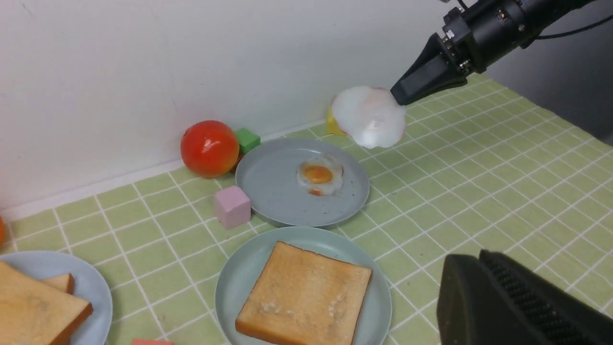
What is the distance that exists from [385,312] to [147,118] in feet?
1.26

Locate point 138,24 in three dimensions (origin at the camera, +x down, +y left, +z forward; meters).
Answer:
(-0.174, 0.195, 0.493)

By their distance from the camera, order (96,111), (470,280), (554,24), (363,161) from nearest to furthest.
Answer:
(470,280)
(96,111)
(363,161)
(554,24)

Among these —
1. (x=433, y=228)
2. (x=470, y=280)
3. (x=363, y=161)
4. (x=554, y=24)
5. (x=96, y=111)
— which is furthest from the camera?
(x=554, y=24)

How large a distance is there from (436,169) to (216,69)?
39.2cm

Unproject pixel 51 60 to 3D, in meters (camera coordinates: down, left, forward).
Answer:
(-0.125, 0.274, 0.462)

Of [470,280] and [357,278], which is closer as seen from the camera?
[470,280]

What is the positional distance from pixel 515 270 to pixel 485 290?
0.52 inches

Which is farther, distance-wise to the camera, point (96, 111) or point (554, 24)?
point (554, 24)

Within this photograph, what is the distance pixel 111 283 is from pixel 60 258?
2.36 inches

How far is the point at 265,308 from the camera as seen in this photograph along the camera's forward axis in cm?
43.6

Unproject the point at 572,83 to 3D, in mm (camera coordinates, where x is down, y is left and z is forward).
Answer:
(-283, -785, 1298)

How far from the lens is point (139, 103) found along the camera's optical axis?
0.55 metres

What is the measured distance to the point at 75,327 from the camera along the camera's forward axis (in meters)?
0.41

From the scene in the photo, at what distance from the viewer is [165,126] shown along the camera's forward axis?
0.59 metres

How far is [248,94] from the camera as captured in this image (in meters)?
0.64

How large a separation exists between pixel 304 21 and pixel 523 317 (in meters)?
0.59

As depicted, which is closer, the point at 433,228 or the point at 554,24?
the point at 433,228

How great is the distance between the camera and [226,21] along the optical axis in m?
0.55

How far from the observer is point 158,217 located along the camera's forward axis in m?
0.57

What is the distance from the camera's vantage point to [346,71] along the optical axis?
728mm

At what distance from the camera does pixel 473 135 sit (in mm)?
824
